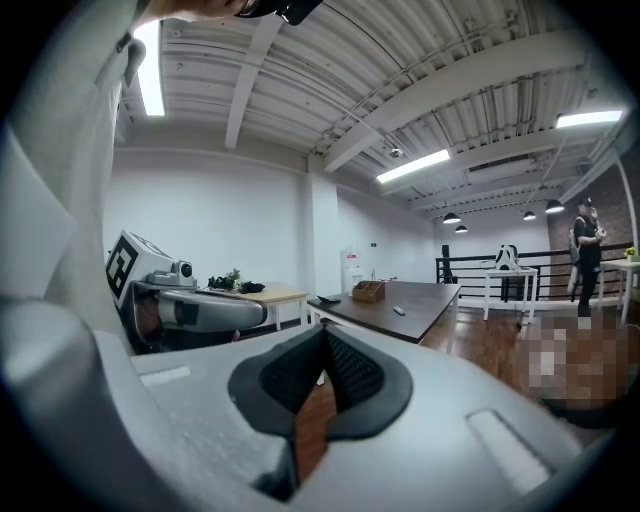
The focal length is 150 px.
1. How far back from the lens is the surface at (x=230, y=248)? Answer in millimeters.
1824
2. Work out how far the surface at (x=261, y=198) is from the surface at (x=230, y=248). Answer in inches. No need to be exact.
33
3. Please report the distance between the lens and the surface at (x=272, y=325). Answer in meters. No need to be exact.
2.01
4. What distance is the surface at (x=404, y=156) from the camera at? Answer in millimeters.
2375
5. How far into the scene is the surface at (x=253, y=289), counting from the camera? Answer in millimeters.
1331
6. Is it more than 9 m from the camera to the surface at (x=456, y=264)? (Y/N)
N
